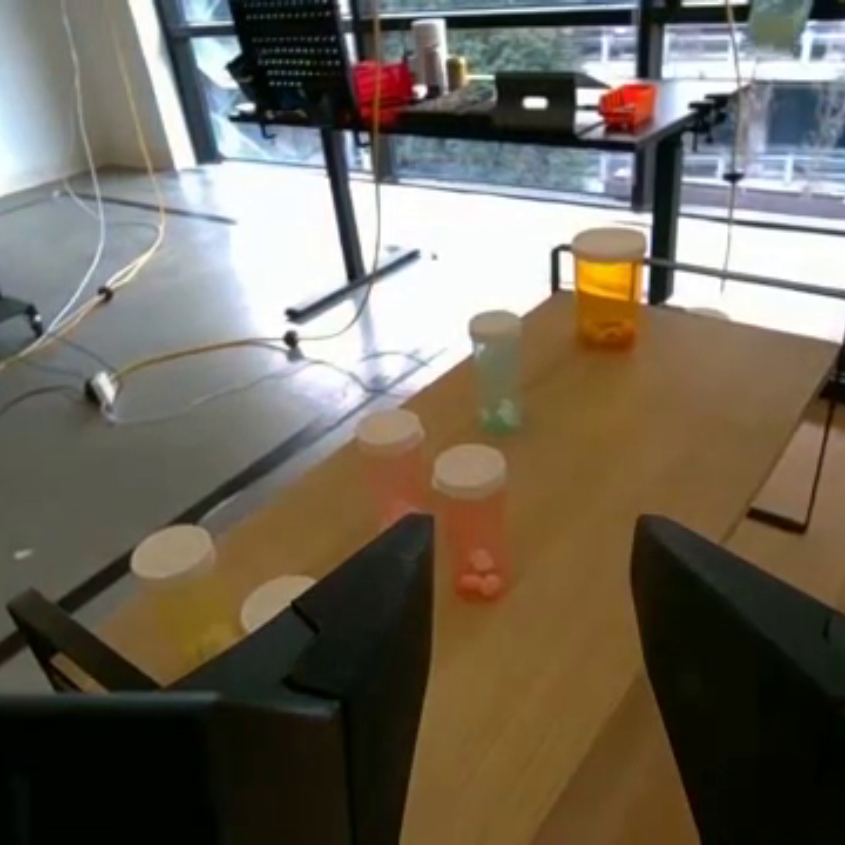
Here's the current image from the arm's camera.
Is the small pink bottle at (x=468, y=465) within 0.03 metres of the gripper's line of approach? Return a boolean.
false
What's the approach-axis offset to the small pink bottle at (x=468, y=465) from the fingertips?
0.176 metres
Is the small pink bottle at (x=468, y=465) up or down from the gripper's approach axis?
down
